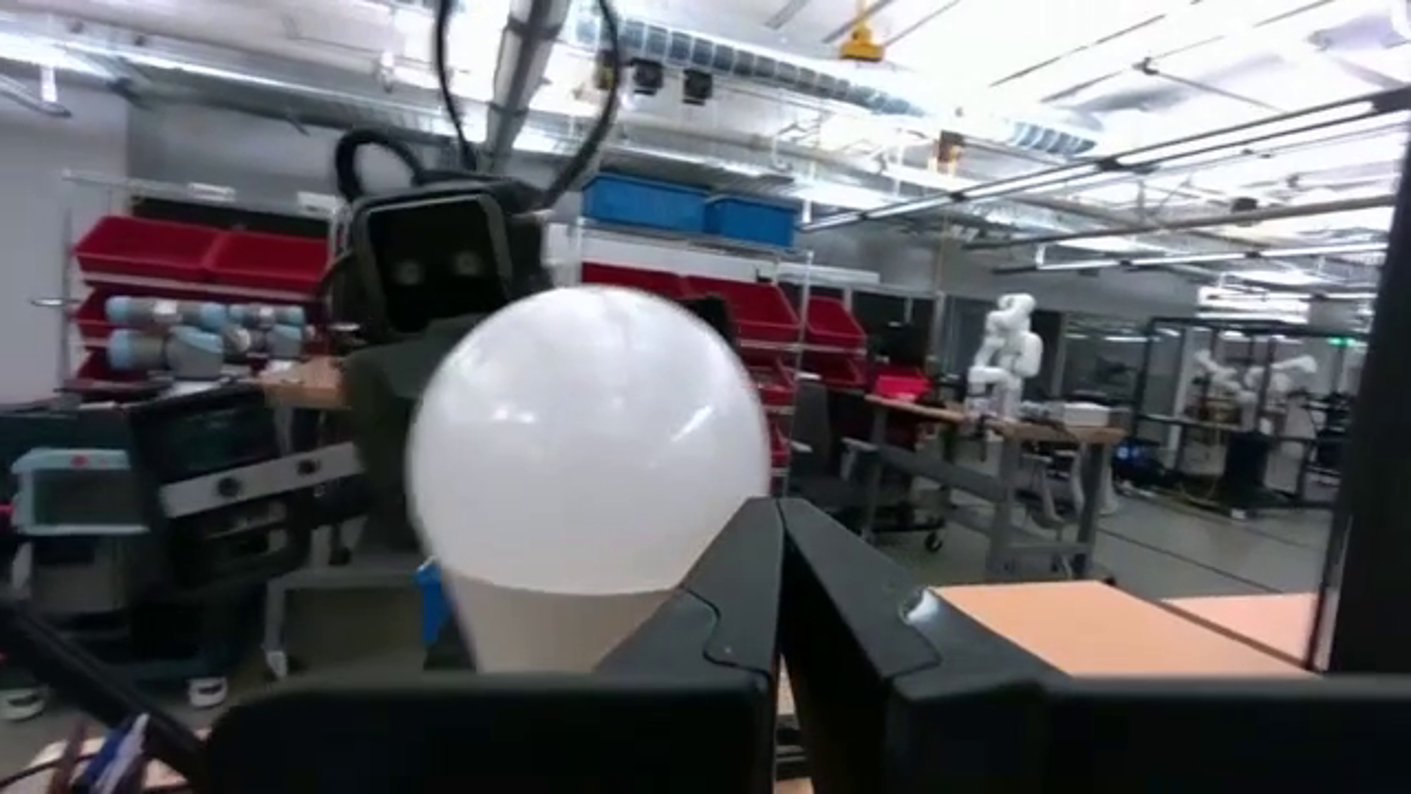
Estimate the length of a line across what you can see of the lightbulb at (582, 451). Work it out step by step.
Physical span: about 5.7 cm
Edge pixels: (445, 589), (707, 327)
Span in pixels = sqrt((707 - 445)^2 + (589 - 327)^2) = 371 px
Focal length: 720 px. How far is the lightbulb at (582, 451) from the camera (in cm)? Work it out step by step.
Distance = focal length * physical span / span in pixels = 720 * 5.7 / 371 = 11.1 cm
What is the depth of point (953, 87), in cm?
442.8
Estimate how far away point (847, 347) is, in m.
4.390
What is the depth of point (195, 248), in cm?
352.6
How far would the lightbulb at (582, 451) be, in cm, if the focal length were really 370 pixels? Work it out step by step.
Distance = focal length * physical span / span in pixels = 370 * 5.7 / 371 = 5.7 cm
